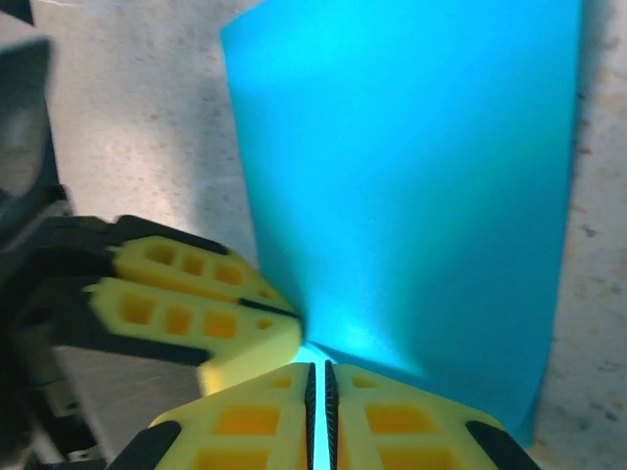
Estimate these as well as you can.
(1) Estimate how far the spot at pixel (128,106) lies from the spot at pixel (457,438) in the physical scene.
Solution: 26.8 cm
(2) Estimate how far the spot at pixel (564,242) lies from the spot at pixel (271,352) in the physical scene.
Solution: 8.4 cm
(3) Estimate how far the spot at pixel (120,266) lies from the spot at pixel (106,393) in the physical scene.
Solution: 3.6 cm
(4) Which is the more distant of the spot at pixel (141,60) and the spot at pixel (564,242)?
Solution: the spot at pixel (141,60)
(5) What's the depth to the spot at pixel (457,438)?
Solution: 5.7 cm
(6) Who is nearer to the camera, the spot at pixel (128,106) or the spot at pixel (271,352)?
Solution: the spot at pixel (271,352)
(7) Less than 4 cm from the camera: is that where the spot at pixel (106,393) is? (Y/N)
Solution: N
